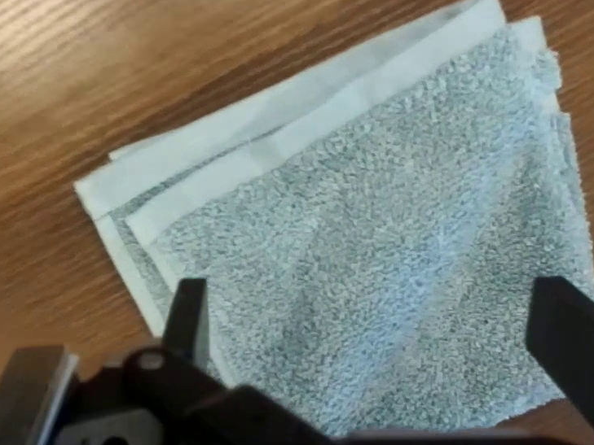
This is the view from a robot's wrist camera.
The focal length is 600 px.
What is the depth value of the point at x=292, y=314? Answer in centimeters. 25.0cm
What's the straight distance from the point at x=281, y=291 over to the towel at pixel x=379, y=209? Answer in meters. 0.053m
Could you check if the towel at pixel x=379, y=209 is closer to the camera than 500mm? yes
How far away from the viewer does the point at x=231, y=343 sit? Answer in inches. 9.8in
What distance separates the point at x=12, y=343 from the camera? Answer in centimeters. 24.5cm
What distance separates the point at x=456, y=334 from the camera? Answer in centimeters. 26.0cm
